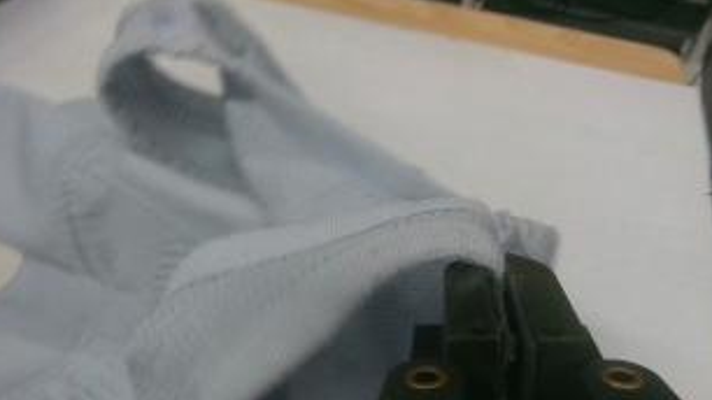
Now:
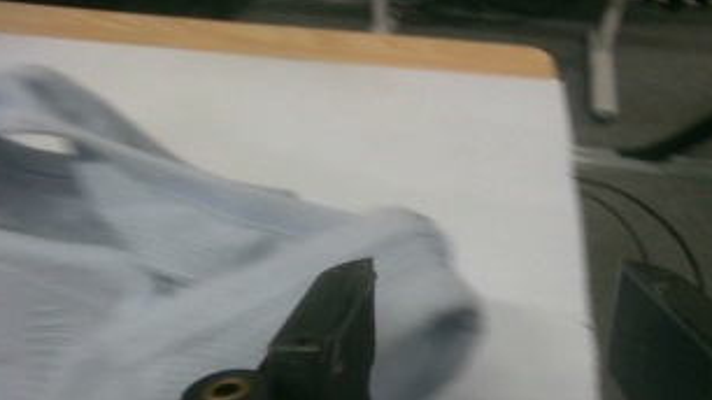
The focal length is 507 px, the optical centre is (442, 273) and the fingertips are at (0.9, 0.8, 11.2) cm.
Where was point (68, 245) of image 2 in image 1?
[206, 188]
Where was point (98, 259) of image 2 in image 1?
[235, 209]
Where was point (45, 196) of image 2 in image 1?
[184, 130]
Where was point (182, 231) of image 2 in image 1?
[319, 192]
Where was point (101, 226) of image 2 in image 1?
[240, 173]
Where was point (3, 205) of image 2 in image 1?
[141, 132]
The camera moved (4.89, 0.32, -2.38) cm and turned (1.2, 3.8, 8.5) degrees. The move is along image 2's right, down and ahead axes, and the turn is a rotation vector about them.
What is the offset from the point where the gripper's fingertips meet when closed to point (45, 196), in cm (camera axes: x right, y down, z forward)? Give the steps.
Same point in image 1: (184, 130)
Lens distortion: small
Without the rotation = (184, 130) rotated by (-1.2, -3.8, -8.5) degrees = (123, 180)
Disparity in x = 123 - 45 = 78 px
Pixels from centre = 123 - 442 = -319 px
Depth = (focal length * move right - pixels from centre * move ahead) / disparity = (507 * 4.89 - (-319) * (-2.38)) / 78 = (2479.23 - 759.22) / 78 = 1720.01 / 78 = 22.1 cm
Right of the camera: about -17.5 cm
Down from the camera: about -3.4 cm
From the fingertips = (right, down, depth) - fingertips = (-17.5, -3.4, 22.1) - (0.9, 0.8, 11.2) = (-18.4, -4.2, 10.9) cm
Between the fingers? no
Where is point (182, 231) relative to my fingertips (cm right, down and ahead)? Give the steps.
Same point in image 1: (319, 192)
Lens distortion: small
Without the rotation = (319, 192) rotated by (-1.2, -3.8, -8.5) degrees = (273, 223)
Disparity in x = 273 - 182 = 91 px
Pixels from centre = 273 - 442 = -169 px
Depth = (focal length * move right - pixels from centre * move ahead) / disparity = (507 * 4.89 - (-169) * (-2.38)) / 91 = (2479.23 - 402.22) / 91 = 2077.01 / 91 = 22.8 cm
Right of the camera = (x - centre x) * depth / focal length = (182 - 442) * 22.8 / 507 = -11.7 cm
Down from the camera = (y - centre y) * depth / focal length = (231 - 273) * 22.8 / 507 = -1.9 cm
From the fingertips = (right, down, depth) - fingertips = (-11.7, -1.9, 22.8) - (0.9, 0.8, 11.2) = (-12.6, -2.7, 11.6) cm
Between the fingers? no
